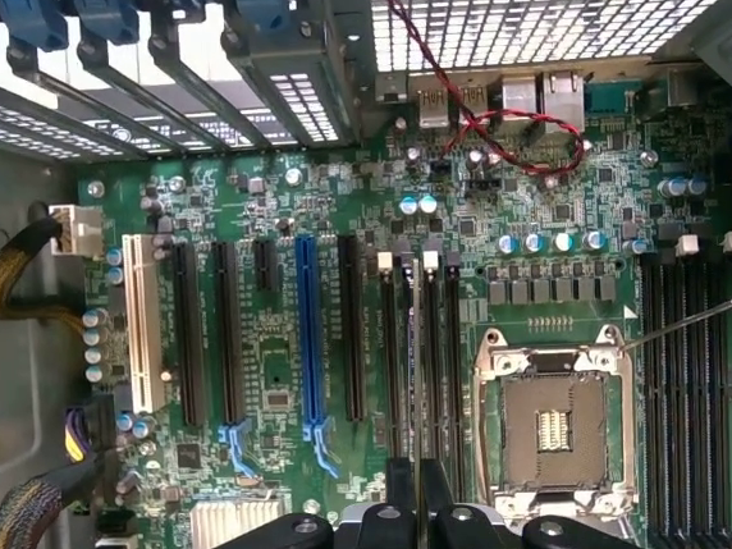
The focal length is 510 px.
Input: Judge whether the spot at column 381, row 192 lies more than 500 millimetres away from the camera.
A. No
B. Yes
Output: A.
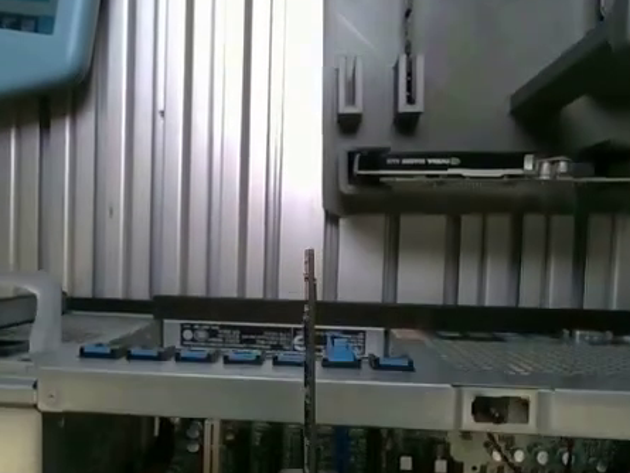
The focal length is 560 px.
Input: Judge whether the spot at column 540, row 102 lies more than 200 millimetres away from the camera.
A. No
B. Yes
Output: B.
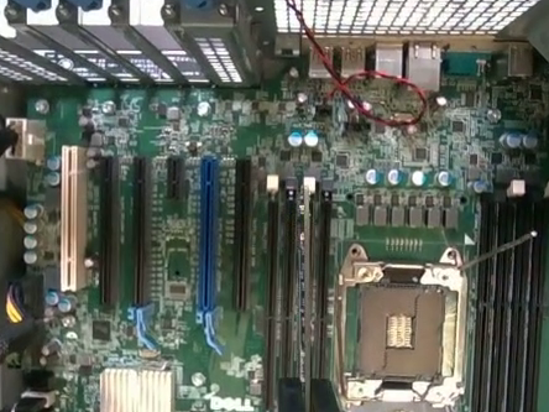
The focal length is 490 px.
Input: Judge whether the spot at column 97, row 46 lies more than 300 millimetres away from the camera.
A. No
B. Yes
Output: A.
